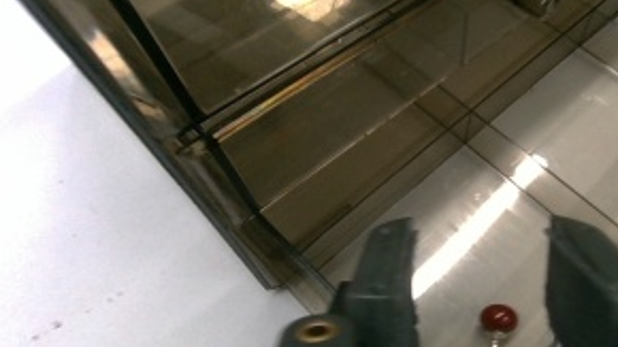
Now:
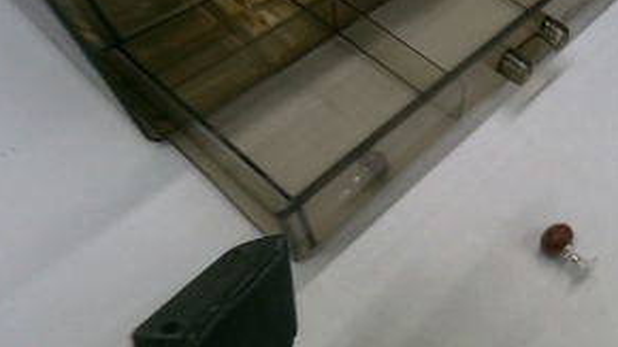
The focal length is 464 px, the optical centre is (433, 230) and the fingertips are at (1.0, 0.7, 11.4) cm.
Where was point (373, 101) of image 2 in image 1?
[510, 232]
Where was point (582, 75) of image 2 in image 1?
out of view
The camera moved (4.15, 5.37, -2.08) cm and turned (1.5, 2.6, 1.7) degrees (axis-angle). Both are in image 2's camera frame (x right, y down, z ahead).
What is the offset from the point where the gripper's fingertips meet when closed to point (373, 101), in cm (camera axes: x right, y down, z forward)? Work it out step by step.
In image 1: (510, 232)
Lens distortion: small
Without the rotation = (510, 232) rotated by (-1.5, -2.6, -1.7) degrees = (489, 242)
Disparity in y = 242 − 101 = 141 px
Pixels from centre = 242 − 230 = 12 px
Depth = (focal length × move down − pixels from centre × move ahead) / disparity = (464 × 5.37 − 12 × (-2.08)) / 141 = (2491.68 − (-24.96)) / 141 = 2516.64 / 141 = 17.8 cm
Right of the camera = (x − centre x) × depth / focal length = (373 − 433) × 17.8 / 464 = -2.3 cm
Down from the camera = (y − centre y) × depth / focal length = (101 − 230) × 17.8 / 464 = -4.9 cm
Offset = (right, down, depth) − fingertips = (-2.3, -4.9, 17.8) − (1.0, 0.7, 11.4) = (-3.3, -5.6, 6.4) cm
Between the fingers? no
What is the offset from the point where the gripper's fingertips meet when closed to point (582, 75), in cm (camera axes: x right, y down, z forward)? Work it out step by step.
In image 1: out of view, so can't triangulate
Depth by eye ≈ 19.0 cm
Right of the camera = (x − centre x) × depth / focal length = (582 − 433) × 19.0 / 464 = 6.1 cm
Down from the camera = (y − centre y) × depth / focal length = (75 − 230) × 19.0 / 464 = -6.3 cm
Offset = (right, down, depth) − fingertips = (6.1, -6.3, 19.0) − (1.0, 0.7, 11.4) = (5.1, -7.0, 7.6) cm
Between the fingers? no
